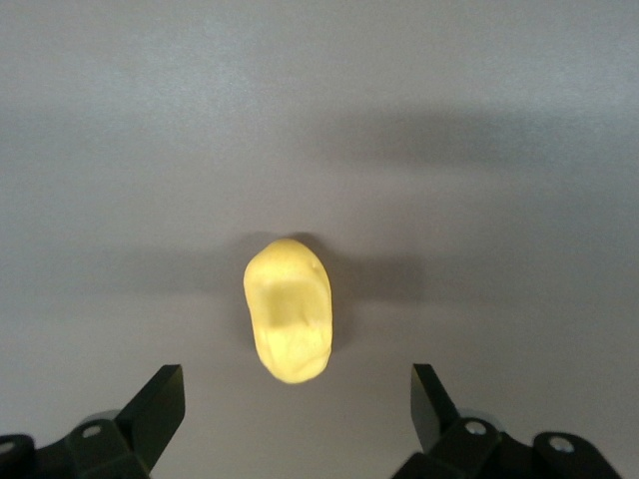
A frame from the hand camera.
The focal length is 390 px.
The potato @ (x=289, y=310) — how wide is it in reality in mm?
50 millimeters
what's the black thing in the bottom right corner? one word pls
Gripper
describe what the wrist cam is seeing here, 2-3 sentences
A smooth, yellow, oblong lump sits on a plain grey surface, a bit left of and below the center of the view. Two black gripper fingers come in from the bottom left and bottom right corners. Soft shadows fall across the surface, and nothing else is on it.
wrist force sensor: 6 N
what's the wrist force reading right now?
6 N
